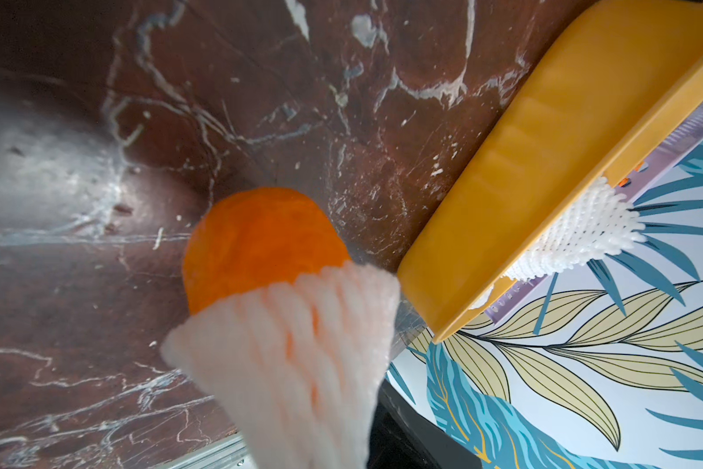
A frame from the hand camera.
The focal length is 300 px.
Report the distance the yellow plastic tub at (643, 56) lies ahead of the fingertips along the gripper's heading. A rough figure will do.
4 in
To point my fingers straight at the yellow plastic tub, up or down in my image?
Up
Compute the lateral displacement of the yellow plastic tub from the center of the fingertips. A rough figure will do.
Right 6 in
